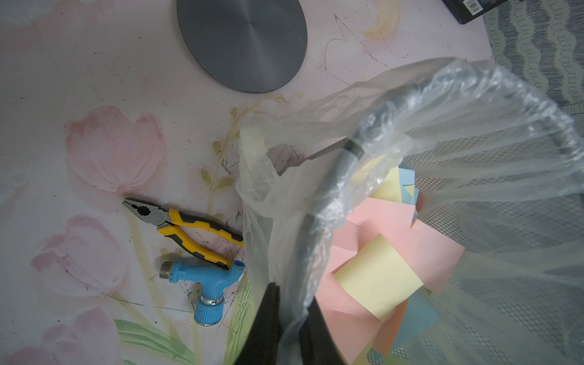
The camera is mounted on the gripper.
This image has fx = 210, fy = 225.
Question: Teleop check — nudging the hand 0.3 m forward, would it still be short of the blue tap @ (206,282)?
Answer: Nope.

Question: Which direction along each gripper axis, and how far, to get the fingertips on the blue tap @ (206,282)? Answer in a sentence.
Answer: It's 0.115 m to the left, 0.162 m down and 0.131 m forward.

